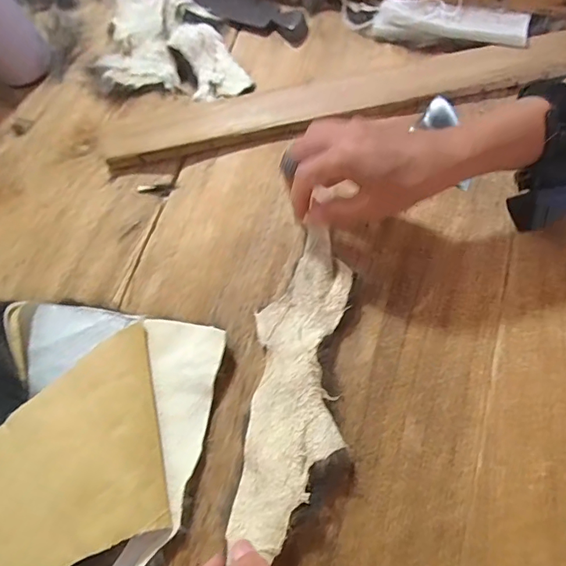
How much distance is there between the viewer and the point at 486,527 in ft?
0.88

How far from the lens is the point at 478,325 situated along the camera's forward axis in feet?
1.07

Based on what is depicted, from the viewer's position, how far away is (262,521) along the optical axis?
28.1 centimetres

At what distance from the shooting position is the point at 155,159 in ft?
1.42

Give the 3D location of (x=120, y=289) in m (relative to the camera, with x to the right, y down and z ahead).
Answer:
(-0.136, 0.008, 0.393)

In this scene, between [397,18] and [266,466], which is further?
[397,18]

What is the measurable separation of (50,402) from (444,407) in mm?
283

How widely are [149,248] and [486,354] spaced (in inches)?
11.93

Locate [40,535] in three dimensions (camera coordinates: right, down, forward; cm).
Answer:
(-15.2, 16.3, 28.5)

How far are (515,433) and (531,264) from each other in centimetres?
14.2

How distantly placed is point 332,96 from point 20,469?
388 mm

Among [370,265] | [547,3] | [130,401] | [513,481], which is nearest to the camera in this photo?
[513,481]

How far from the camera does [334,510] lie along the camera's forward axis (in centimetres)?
28.9

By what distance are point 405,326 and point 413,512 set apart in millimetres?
137

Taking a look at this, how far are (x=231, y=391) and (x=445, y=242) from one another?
21.8 centimetres

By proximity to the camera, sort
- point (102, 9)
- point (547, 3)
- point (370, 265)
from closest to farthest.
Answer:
point (370, 265), point (547, 3), point (102, 9)

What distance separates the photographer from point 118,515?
0.28 meters

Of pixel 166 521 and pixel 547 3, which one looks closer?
pixel 166 521

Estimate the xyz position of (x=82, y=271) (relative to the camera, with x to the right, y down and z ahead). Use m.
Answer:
(-0.171, -0.007, 0.404)

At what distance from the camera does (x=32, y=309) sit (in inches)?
15.14

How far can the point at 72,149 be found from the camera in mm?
460

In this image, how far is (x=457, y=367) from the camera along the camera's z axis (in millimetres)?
316

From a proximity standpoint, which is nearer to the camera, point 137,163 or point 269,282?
point 269,282
